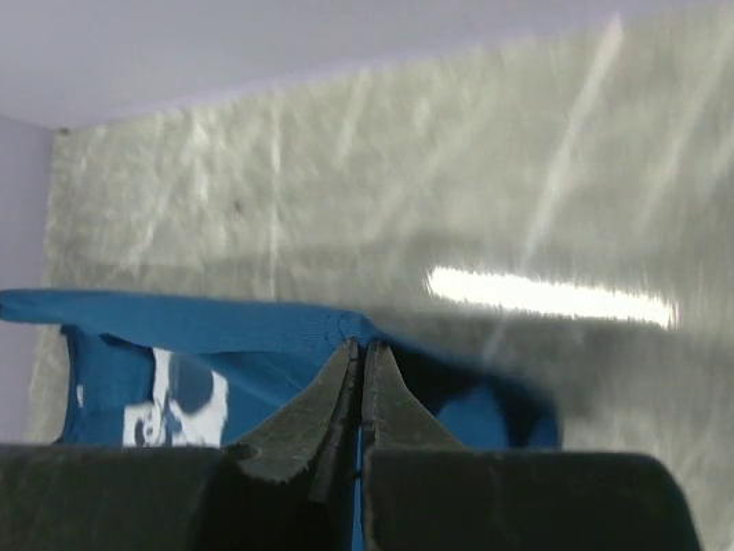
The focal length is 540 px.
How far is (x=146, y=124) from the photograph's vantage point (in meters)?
0.553

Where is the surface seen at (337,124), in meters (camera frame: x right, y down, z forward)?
(-0.019, -0.096, 0.348)

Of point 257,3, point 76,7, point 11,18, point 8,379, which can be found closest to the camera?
point 257,3

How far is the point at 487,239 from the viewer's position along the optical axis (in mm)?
264

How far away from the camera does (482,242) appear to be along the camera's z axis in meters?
0.266

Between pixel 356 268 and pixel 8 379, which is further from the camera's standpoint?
pixel 8 379

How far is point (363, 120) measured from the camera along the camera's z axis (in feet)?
1.088

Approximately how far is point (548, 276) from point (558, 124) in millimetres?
68

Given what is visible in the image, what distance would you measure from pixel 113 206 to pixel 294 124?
32.0cm

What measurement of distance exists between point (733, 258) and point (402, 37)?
0.627 feet

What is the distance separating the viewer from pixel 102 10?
0.309 meters

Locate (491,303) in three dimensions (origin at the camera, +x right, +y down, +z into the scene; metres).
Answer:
(0.060, 0.013, 0.260)

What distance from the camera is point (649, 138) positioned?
0.214 m

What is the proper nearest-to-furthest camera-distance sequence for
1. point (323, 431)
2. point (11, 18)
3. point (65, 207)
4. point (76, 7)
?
point (323, 431)
point (76, 7)
point (11, 18)
point (65, 207)

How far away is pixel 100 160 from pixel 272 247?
1.202 feet

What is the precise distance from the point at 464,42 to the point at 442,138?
4.9 cm

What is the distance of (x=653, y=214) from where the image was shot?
211 millimetres

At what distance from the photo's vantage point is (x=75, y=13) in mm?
319

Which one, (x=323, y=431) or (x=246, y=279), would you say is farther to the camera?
(x=246, y=279)

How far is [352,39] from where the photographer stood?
29.9 cm

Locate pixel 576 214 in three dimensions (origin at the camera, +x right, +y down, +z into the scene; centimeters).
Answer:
(9.1, -2.6, 23.3)

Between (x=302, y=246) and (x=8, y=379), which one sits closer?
(x=302, y=246)

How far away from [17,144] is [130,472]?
90.5cm
